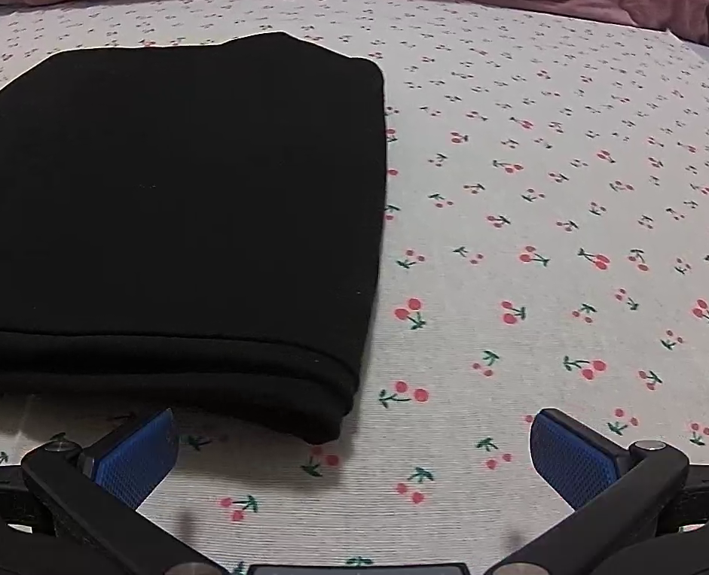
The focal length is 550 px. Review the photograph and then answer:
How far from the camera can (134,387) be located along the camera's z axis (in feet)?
0.53

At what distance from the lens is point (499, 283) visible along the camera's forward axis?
247 mm

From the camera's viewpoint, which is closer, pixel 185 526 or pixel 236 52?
pixel 185 526

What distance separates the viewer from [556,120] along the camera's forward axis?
15.12 inches

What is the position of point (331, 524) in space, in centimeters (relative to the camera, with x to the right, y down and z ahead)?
(-0.7, 7.3, 16.2)

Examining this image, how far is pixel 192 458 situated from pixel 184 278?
0.06 metres

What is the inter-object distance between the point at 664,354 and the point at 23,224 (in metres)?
0.28

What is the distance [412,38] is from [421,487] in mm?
434

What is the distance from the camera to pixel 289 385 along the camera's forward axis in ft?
0.53

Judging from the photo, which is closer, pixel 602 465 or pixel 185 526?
pixel 602 465

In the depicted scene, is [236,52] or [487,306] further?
[236,52]

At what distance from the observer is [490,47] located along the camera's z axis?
49.3 cm

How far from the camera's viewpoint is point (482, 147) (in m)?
0.34

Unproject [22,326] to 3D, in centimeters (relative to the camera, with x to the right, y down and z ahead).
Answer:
(-11.5, 1.4, 16.9)

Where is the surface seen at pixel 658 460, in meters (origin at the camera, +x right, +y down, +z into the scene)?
(0.051, 0.030, 0.082)

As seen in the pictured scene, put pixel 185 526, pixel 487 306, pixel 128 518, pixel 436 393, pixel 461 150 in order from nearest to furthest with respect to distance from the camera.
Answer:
pixel 128 518
pixel 185 526
pixel 436 393
pixel 487 306
pixel 461 150

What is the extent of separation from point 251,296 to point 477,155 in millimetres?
196

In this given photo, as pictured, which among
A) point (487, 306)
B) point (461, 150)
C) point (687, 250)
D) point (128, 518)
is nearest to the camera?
point (128, 518)

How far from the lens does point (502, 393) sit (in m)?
0.20

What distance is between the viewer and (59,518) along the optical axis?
71mm

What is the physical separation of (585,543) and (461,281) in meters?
0.19

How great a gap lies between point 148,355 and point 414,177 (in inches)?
7.37

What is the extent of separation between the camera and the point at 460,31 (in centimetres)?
52.2
